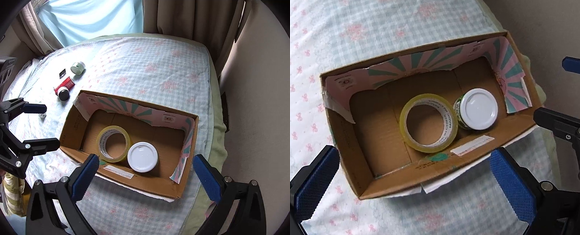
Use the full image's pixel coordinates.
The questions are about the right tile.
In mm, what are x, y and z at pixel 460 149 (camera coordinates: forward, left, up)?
(274, -40, -50)

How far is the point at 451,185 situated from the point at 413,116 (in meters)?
0.15

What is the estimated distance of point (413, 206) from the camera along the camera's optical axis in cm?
29.7

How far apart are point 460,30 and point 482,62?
0.09 meters

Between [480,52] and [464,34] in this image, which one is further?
[464,34]

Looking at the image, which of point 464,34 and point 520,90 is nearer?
point 520,90

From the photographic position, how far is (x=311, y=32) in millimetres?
281

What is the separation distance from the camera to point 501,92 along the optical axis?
358 mm

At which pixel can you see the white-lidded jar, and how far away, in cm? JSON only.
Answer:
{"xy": [478, 109], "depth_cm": 29.4}

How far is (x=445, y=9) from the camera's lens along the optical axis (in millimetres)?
368

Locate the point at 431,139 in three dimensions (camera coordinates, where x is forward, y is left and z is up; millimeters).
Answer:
(322, 6, -40)

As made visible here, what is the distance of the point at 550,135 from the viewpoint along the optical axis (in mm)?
412

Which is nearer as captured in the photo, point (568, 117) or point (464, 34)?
point (568, 117)

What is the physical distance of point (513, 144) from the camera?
0.36 m

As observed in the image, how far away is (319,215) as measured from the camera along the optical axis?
0.824 feet

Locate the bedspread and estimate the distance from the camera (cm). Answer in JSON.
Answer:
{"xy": [369, 6], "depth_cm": 32.1}

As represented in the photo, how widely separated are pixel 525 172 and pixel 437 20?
1.202 ft

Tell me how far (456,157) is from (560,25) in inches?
19.14

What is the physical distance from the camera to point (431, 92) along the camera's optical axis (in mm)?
330
